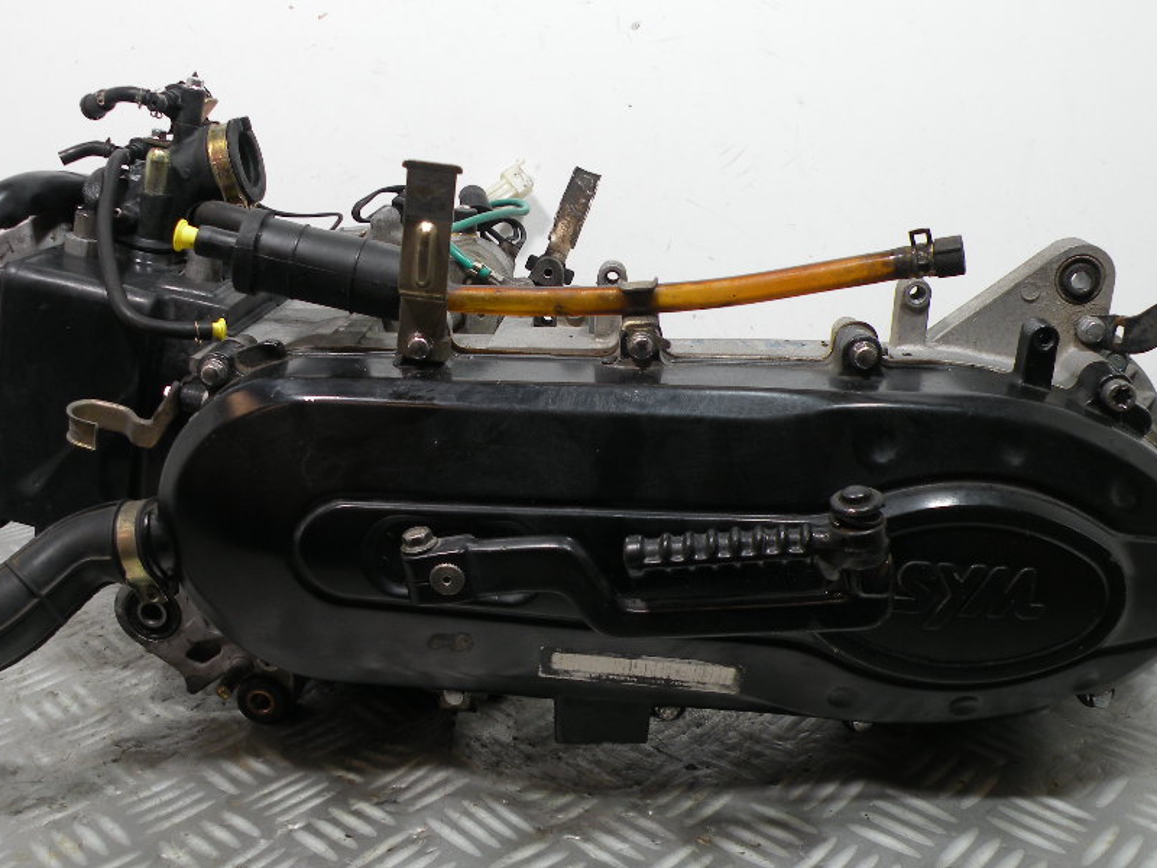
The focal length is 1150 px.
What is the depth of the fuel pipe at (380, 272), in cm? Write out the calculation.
Edge pixels: (171, 238), (963, 272)
True size ≈ 34.4 cm
Size in pixels = √((963 − 171)² + (272 − 238)²) = 793 px
Depth = focal length × true size ÷ size in pixels = 1150 × 34.4 ÷ 793 = 49.9 cm
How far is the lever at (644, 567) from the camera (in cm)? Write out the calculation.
Edge pixels: (407, 592), (890, 554)
True size ≈ 19.6 cm
Size in pixels = √((890 − 407)² + (592 − 554)²) = 484 px
Depth = focal length × true size ÷ size in pixels = 1150 × 19.6 ÷ 484 = 46.6 cm
